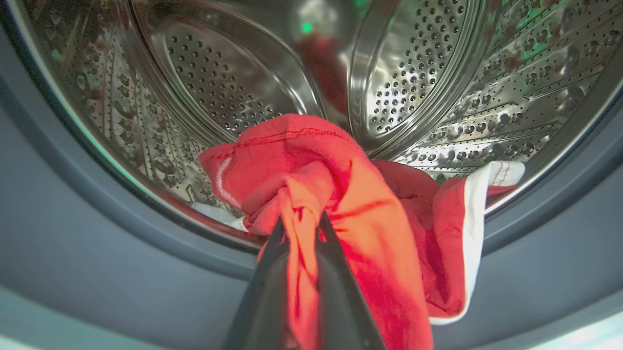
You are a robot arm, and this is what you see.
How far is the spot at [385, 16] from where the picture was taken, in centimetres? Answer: About 32.8 cm.
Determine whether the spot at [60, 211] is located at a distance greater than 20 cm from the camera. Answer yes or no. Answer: no
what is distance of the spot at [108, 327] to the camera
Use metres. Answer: About 0.092 m.
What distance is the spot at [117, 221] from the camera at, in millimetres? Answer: It's 128 mm away.
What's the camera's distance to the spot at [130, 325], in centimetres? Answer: Depth: 9.9 cm.
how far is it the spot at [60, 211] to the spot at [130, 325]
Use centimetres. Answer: I'd say 6.2 cm.
